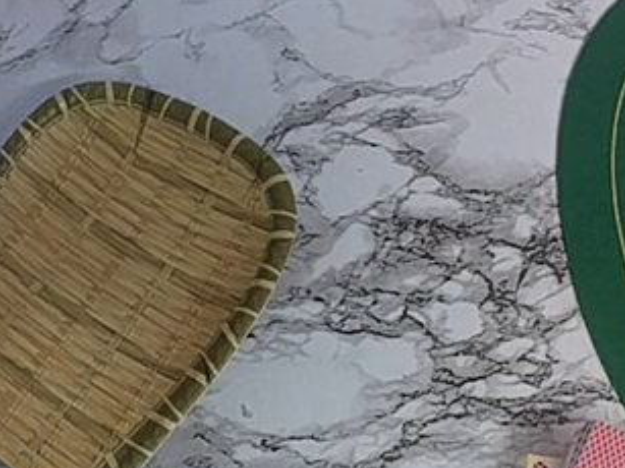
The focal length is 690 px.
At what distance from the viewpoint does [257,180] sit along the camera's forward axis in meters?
0.350

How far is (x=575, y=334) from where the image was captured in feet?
1.162

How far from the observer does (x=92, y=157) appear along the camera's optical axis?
0.368 meters

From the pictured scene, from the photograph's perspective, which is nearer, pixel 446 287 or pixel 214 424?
pixel 214 424

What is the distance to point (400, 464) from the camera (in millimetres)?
328

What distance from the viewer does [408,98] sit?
1.340ft

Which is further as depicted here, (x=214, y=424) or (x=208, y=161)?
(x=208, y=161)

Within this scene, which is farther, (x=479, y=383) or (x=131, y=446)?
(x=479, y=383)

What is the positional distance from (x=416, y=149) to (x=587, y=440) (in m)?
0.191

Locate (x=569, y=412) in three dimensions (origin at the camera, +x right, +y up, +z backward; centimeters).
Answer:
(13.4, -9.6, -33.9)

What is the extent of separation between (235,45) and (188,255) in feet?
0.474

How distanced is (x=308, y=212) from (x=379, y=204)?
4.0cm

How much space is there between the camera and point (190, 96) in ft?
1.327

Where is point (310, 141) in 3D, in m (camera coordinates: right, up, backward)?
(-0.001, 0.053, -0.395)

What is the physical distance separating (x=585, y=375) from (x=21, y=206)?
1.042ft

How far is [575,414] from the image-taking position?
0.338 meters

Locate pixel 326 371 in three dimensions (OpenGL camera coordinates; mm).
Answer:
(7, -70, -346)

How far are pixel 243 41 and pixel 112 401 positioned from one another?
0.765 feet

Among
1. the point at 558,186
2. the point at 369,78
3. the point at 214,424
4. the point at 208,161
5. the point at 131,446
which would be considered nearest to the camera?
the point at 131,446

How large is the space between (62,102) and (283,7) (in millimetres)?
161

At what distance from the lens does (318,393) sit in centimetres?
34.2

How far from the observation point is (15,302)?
0.339m

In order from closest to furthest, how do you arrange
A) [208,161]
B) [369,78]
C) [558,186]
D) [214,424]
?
[214,424]
[208,161]
[558,186]
[369,78]
